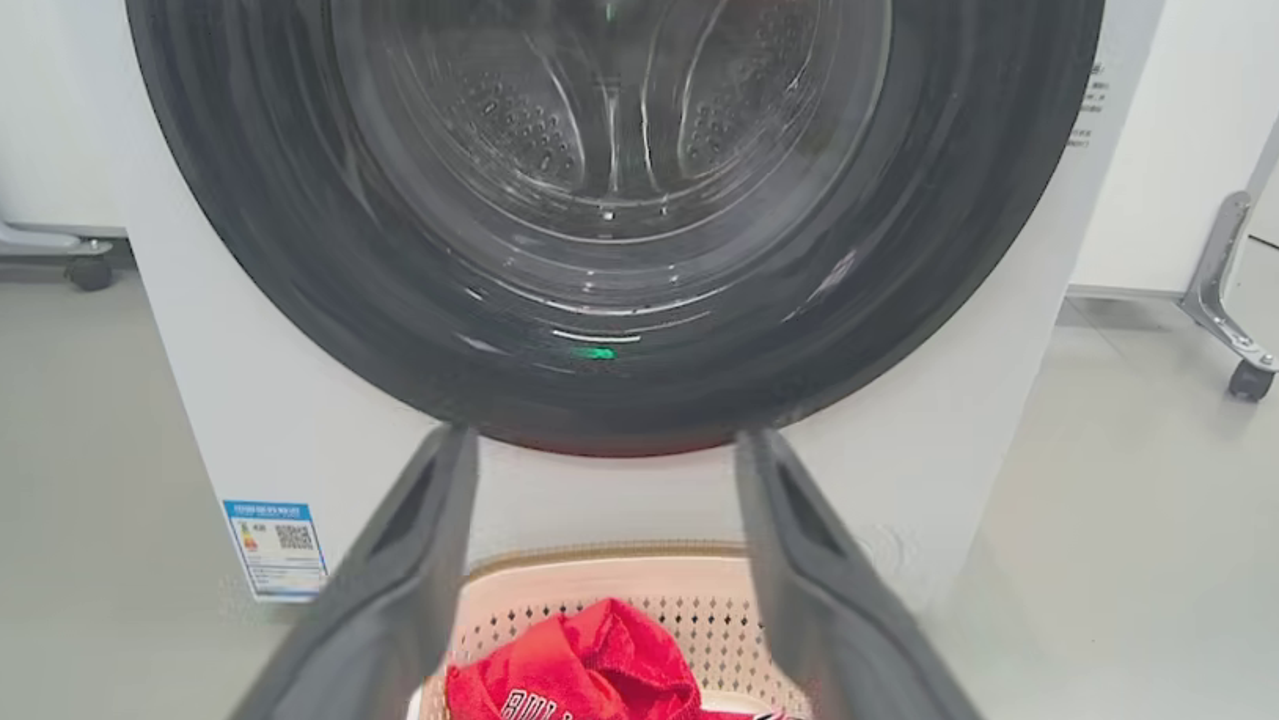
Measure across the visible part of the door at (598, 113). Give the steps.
Actual size ≈ 44.3 cm
Edge pixels: (156, 113), (1073, 113)
Size in the image = 1073 - 156 = 917 px
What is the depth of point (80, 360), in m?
0.884
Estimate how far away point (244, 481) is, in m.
0.541
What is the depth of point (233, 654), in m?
0.577
